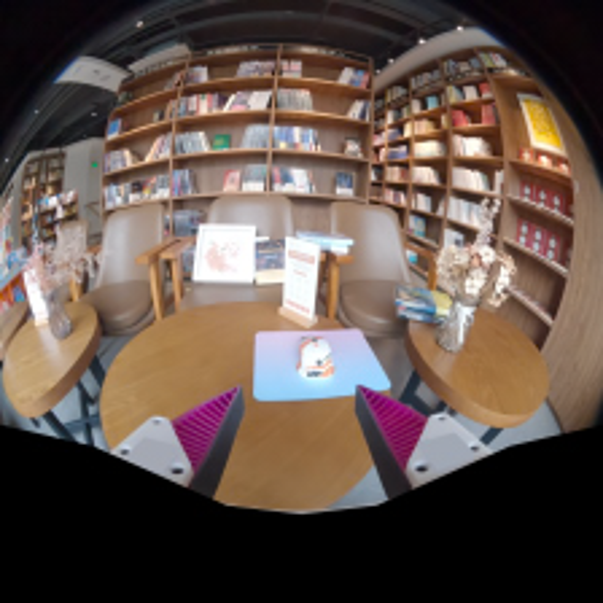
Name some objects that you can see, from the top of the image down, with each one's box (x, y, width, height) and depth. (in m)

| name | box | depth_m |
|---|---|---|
| stacked book | [242, 124, 27, 24] | 1.539 |
| stacked book | [272, 127, 48, 24] | 1.590 |
| stacked book | [272, 167, 43, 27] | 1.749 |
| brown leather chair | [178, 194, 115, 118] | 1.113 |
| brown leather chair | [81, 205, 83, 131] | 0.839 |
| white framed picture | [194, 223, 62, 60] | 1.044 |
| stacked book | [296, 232, 57, 24] | 0.864 |
| white sign with wooden base | [280, 237, 40, 91] | 0.547 |
| stacked book | [396, 285, 56, 38] | 0.650 |
| glass vase | [436, 296, 43, 57] | 0.500 |
| round wooden side table | [100, 302, 274, 209] | 0.285 |
| pink blue mouse pad | [253, 328, 137, 73] | 0.424 |

